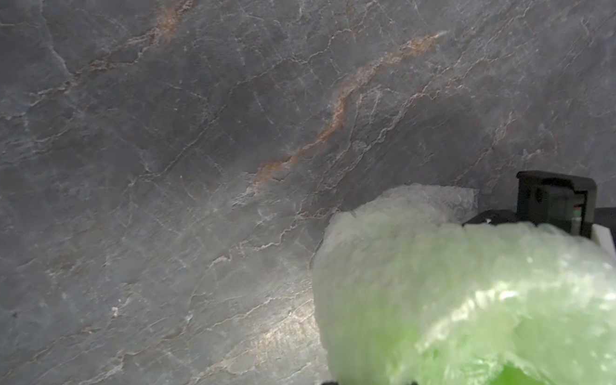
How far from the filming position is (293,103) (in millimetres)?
223

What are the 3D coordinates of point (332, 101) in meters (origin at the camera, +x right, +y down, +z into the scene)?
(0.019, -0.059, 0.225)

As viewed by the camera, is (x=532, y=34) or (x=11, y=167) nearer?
(x=11, y=167)

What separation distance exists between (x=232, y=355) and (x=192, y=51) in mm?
193

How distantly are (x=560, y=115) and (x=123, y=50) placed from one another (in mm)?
322

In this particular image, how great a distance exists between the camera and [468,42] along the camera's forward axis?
231mm

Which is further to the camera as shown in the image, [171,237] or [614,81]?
[614,81]

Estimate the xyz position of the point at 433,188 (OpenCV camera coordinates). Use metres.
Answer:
(0.099, -0.003, 0.234)

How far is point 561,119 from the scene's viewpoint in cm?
24.1

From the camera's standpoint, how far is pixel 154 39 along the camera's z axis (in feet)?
0.706

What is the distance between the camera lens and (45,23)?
21.1cm

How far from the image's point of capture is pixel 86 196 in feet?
0.711

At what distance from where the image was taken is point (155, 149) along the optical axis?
0.218 m

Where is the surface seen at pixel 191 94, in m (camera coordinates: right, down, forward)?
(-0.070, -0.057, 0.218)

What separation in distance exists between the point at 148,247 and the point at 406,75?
0.208 meters

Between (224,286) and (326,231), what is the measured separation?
0.262 feet

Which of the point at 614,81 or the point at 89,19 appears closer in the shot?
the point at 89,19

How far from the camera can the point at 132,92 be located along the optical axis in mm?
216

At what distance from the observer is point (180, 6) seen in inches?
8.48

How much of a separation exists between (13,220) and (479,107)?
0.316 meters
